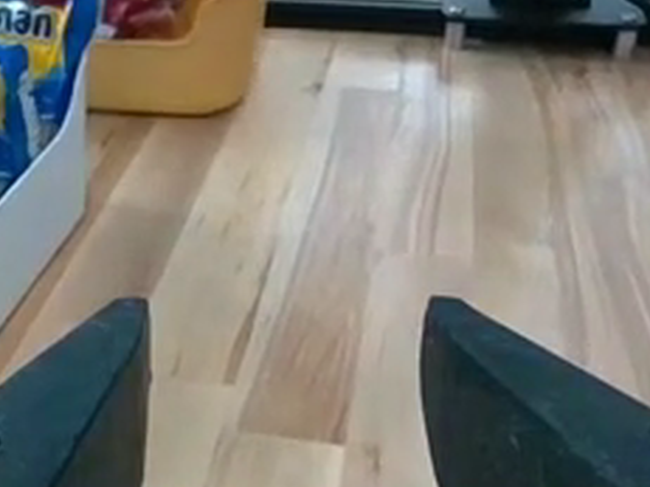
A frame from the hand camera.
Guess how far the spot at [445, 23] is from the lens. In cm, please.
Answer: 62.5 cm
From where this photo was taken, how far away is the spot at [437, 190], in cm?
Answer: 46.6 cm
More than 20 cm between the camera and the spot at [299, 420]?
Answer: yes
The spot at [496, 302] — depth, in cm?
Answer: 39.5 cm
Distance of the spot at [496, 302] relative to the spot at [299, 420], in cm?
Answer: 10.8 cm
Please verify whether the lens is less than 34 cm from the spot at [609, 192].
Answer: no
